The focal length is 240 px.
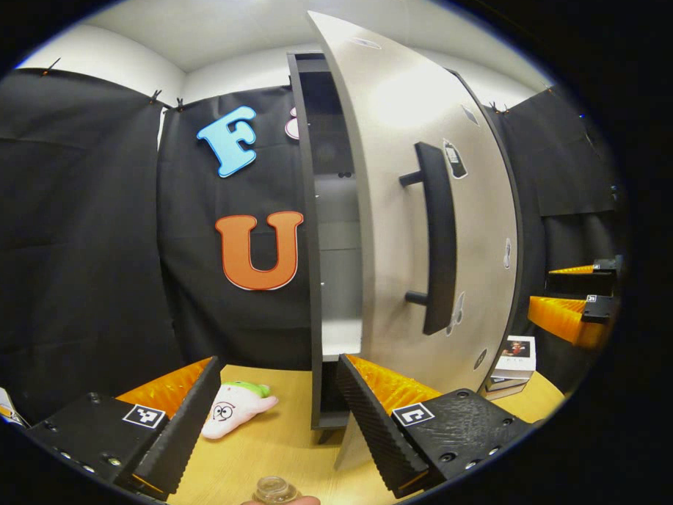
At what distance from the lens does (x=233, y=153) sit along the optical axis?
76.8 cm

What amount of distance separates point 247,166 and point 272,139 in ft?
0.521

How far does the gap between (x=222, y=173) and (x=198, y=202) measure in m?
0.159

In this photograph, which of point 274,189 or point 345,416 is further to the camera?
point 274,189

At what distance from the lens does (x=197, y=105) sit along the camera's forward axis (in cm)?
73.5

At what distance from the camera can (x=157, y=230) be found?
2.305 ft

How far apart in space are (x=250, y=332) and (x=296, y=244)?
38.8 centimetres

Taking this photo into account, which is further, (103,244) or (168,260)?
(168,260)

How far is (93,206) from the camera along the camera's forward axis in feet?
1.419

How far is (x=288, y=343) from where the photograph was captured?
0.752 m

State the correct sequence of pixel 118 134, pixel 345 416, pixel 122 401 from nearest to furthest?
pixel 122 401
pixel 345 416
pixel 118 134

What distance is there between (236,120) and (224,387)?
107.8 cm

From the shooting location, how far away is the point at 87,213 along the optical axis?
413 mm

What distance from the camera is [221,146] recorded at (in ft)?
2.494

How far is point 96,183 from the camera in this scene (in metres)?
0.431

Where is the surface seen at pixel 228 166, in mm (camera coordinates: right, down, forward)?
(-392, -380, 767)

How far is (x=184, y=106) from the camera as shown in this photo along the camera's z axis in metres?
0.720

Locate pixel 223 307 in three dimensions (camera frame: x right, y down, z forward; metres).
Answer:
(-0.395, 0.225, 0.742)

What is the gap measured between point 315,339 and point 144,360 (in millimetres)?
766

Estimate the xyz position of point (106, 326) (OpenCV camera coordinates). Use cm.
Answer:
(-73.0, 28.4, 45.1)

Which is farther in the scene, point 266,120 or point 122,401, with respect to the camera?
point 266,120

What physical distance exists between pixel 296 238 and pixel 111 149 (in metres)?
0.802

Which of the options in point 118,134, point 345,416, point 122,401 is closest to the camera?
point 122,401
